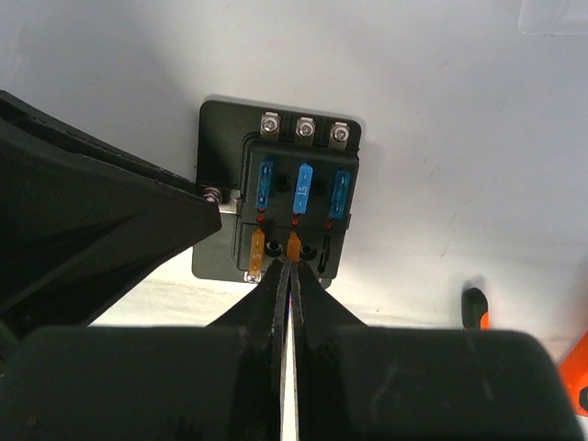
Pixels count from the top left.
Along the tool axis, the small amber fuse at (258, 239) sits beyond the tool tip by 1.1 cm.
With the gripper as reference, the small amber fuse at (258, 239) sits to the left.
